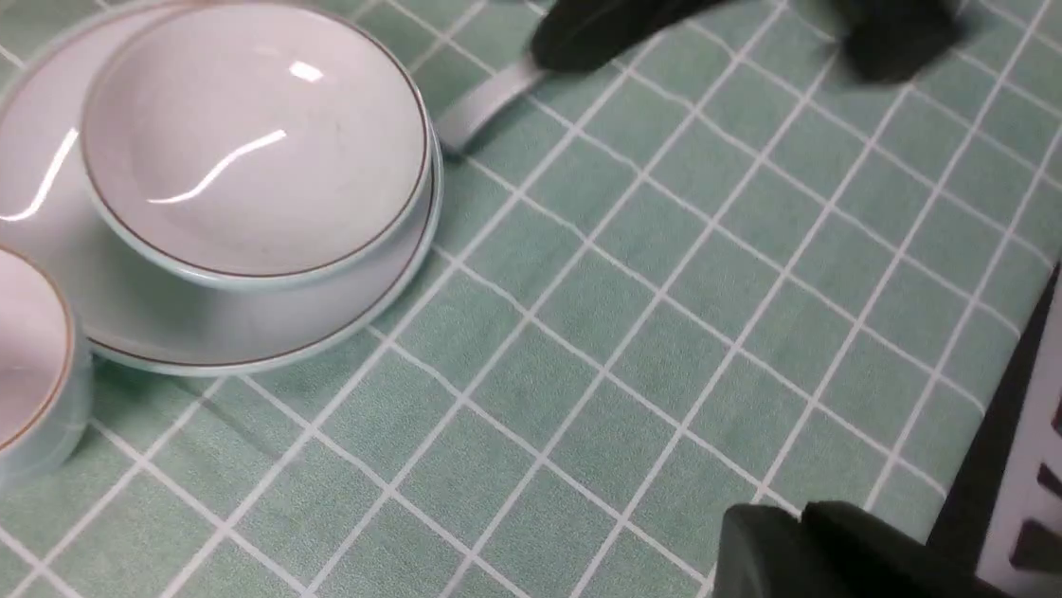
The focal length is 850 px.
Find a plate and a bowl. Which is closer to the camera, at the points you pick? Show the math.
Plate: at (171, 325), depth: about 32.7 cm
Bowl: at (260, 148), depth: about 36.7 cm
Depths: 32.7 < 36.7
Closer: plate
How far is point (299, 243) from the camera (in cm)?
35.2
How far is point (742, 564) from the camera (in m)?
0.106
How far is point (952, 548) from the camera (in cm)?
35.1
